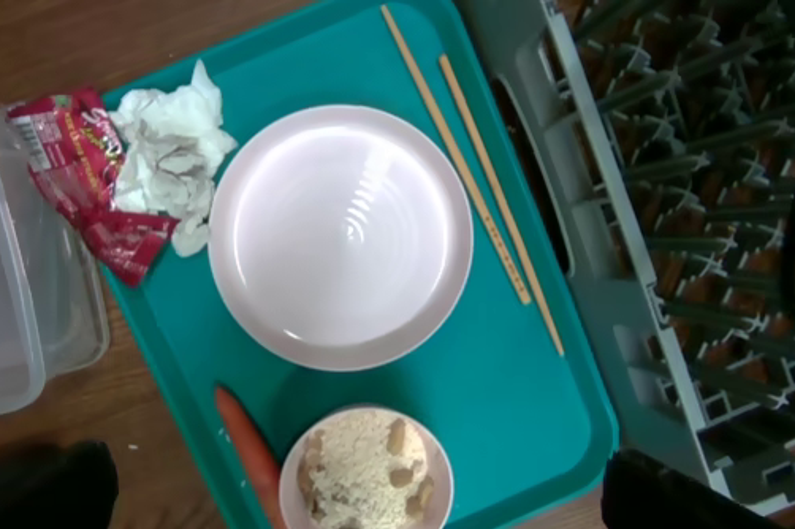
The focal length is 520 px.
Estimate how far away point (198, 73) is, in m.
0.35
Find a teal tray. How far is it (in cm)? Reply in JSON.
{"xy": [550, 398], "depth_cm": 40.1}
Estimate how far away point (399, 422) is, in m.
0.39
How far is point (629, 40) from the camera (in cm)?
36.5
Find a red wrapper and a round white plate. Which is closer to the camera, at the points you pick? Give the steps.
Red wrapper: pixel (83, 176), depth: about 34.4 cm
Round white plate: pixel (339, 236), depth: about 37.8 cm
Comparison: 34.4 < 37.8
Closer: red wrapper
